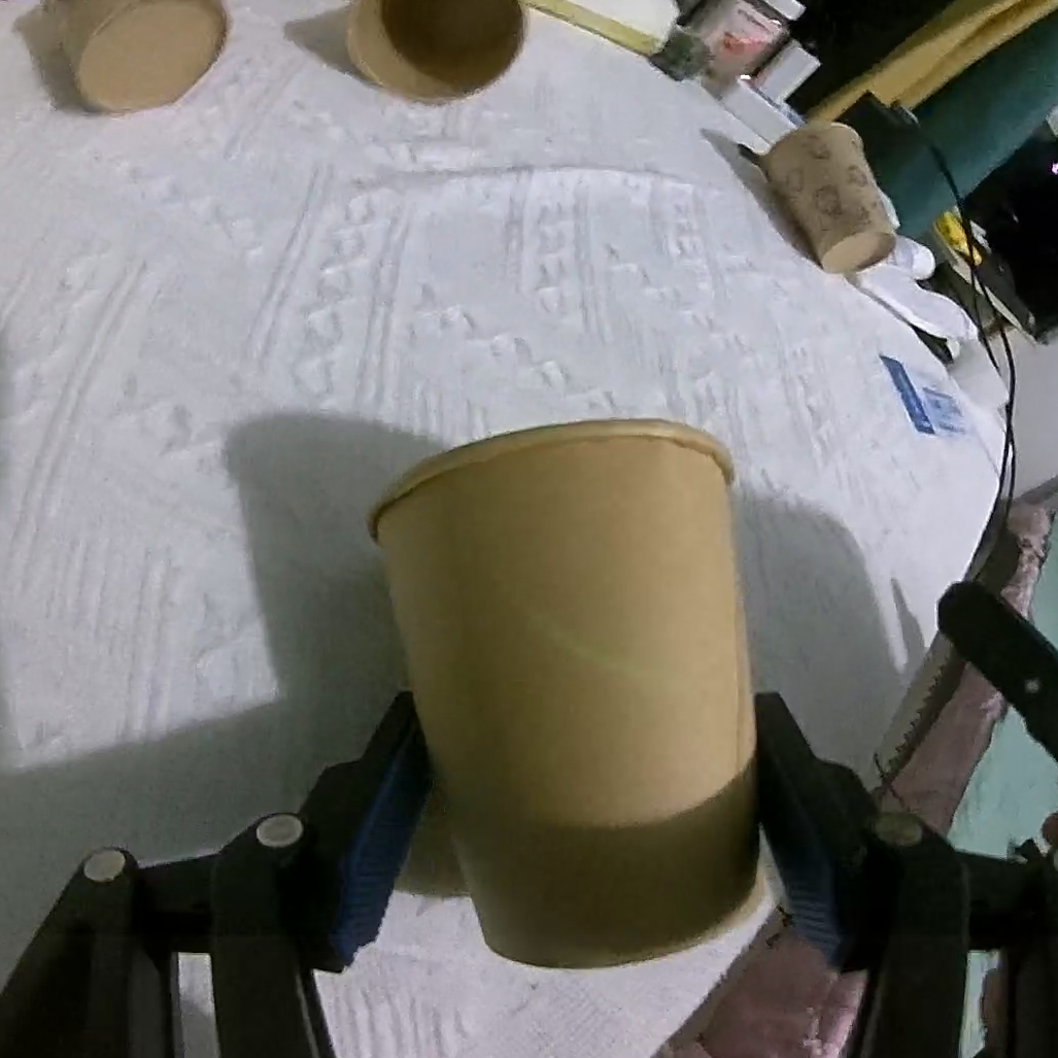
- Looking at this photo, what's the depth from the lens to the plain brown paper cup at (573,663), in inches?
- 3.4 in.
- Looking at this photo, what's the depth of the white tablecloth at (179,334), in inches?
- 4.9 in.
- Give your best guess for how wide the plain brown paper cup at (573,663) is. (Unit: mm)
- 54 mm.
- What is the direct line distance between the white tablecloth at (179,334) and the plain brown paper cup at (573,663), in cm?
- 12.5 cm.
